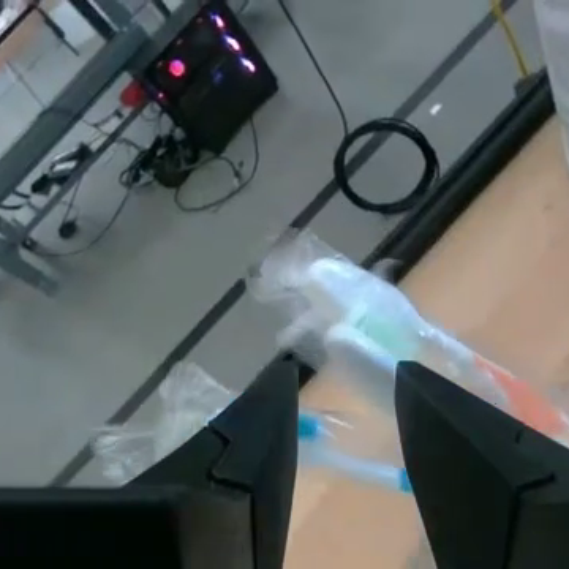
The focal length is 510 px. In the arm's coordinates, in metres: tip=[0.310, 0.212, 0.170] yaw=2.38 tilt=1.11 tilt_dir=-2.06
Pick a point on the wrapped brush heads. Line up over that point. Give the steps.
Wrapped brush heads: pixel (339, 308)
Going straight down, the gripper lands at: (510, 551)
Gap right in the picture ~ -0.002 m
Gap up in the picture ~ 0.022 m
Picture right, in the arm's axes = (cos(yaw), sin(yaw)) = (cos(2.38), sin(2.38)) = (-0.724, 0.690)
Picture up, in the arm's axes = (-sin(yaw), cos(yaw)) = (-0.690, -0.724)
Move = gap right * picture right + gap up * picture up = -0.002 * (-0.724, 0.690) + 0.022 * (-0.690, -0.724) = (-0.014, -0.017) m
Target = tip + move = (0.310, 0.212) + (-0.014, -0.017) = (0.296, 0.195) m
Distance to move = sqrt((-0.014)**2 + (-0.017)**2) = 0.022 m
Lined up already (within 0.02 m)? 0.022 >= 0.02, so no
